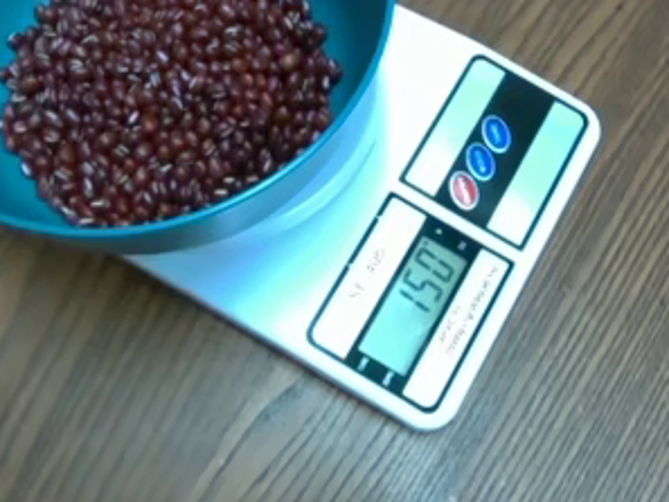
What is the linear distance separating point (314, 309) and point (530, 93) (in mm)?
128

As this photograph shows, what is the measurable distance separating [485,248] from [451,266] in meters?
0.02

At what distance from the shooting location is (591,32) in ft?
1.10

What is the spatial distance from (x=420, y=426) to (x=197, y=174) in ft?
0.39

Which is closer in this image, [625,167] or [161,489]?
[161,489]

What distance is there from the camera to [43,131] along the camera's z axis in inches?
10.49

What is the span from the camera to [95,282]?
0.30 meters

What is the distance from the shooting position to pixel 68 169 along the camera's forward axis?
10.27 inches

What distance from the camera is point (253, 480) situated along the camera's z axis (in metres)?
0.27

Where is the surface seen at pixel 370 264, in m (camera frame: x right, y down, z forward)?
(0.014, 0.005, 0.278)

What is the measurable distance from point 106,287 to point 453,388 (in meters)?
0.14

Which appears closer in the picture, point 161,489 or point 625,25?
point 161,489

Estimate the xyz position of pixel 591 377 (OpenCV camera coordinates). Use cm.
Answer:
(10.0, 4.9, 28.2)

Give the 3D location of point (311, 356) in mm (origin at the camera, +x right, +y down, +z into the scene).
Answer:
(-8, 39, 268)

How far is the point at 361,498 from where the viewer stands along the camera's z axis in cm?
27.0

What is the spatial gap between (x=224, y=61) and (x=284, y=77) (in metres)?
0.02

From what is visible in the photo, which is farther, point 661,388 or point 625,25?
point 625,25

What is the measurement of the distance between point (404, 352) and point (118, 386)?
0.11 meters

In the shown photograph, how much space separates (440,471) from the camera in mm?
272

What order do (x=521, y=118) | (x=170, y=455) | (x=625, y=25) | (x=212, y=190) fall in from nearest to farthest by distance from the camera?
(x=212, y=190) → (x=170, y=455) → (x=521, y=118) → (x=625, y=25)

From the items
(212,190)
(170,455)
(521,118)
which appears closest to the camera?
(212,190)

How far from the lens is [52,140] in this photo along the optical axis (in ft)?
0.87

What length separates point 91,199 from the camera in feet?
0.84
